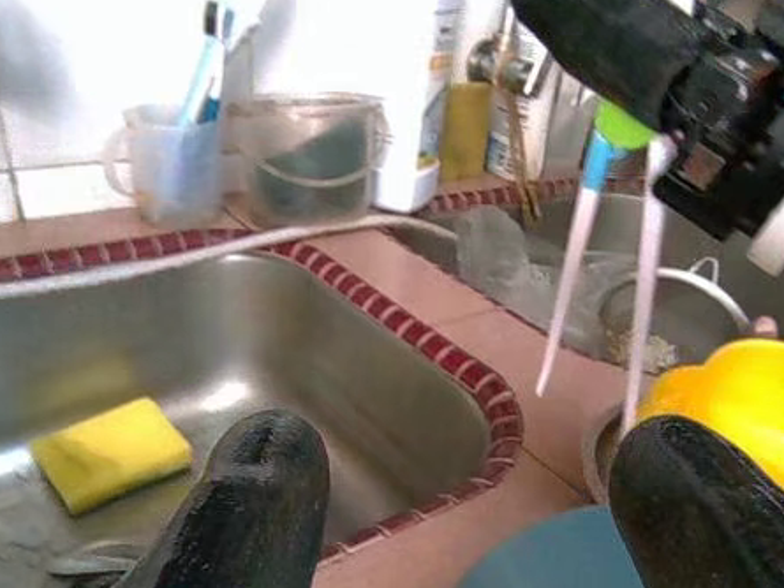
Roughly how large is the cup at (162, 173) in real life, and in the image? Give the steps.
Real span ~ 9.2 cm
Edge pixels: (162, 106), (162, 224)
Apparent span = 224 - 106 = 118 px
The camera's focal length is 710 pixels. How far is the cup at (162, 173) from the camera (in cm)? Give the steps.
Distance = focal length * real span / apparent span = 710 * 9.2 / 118 = 55.4 cm
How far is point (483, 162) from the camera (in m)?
0.765
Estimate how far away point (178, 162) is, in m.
0.518
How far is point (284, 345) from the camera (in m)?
0.567
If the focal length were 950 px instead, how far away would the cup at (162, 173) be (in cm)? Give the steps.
Distance = focal length * real span / apparent span = 950 * 9.2 / 118 = 74.1 cm
